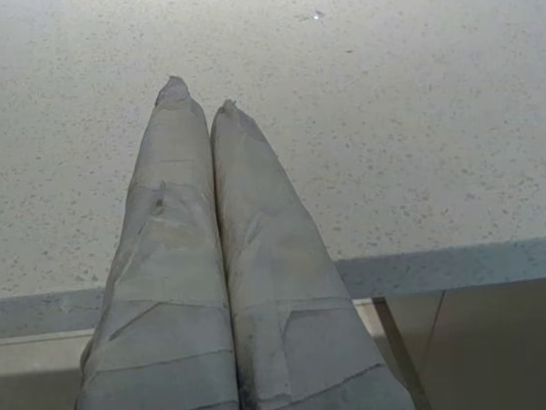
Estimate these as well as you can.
How distant is the spot at pixel [87, 258] from the spot at pixel [360, 149], in centimeters?
19.2
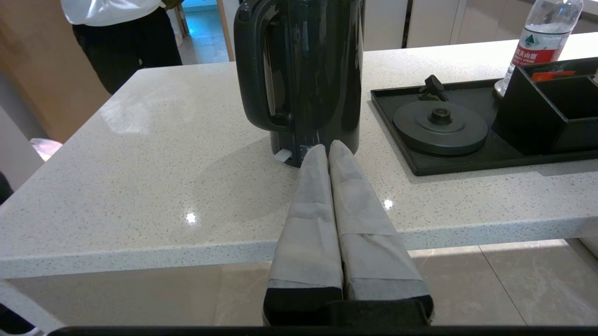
How distant is the kettle @ [317, 70] from the spot at pixel [56, 194], in centimeters?
40.7
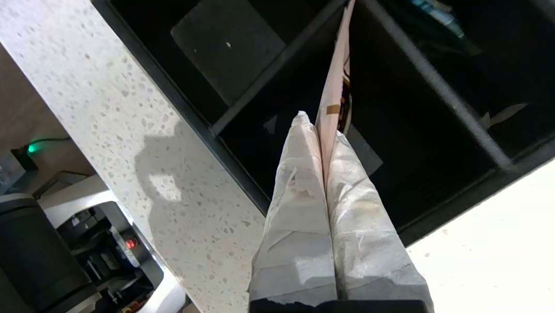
How distant is the spot at pixel [227, 32] from the spot at pixel [29, 163], in centimeters?
150.2
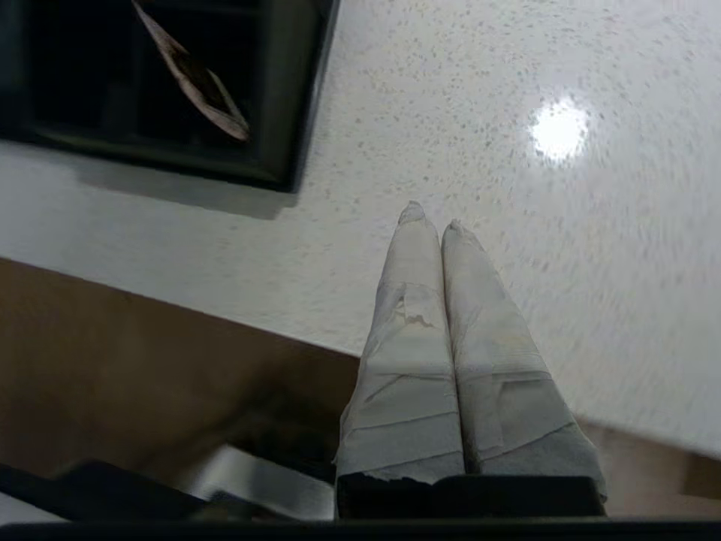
How distant is the spot at pixel [217, 373] from the sachet @ [192, 80], in centimeters?
109.0
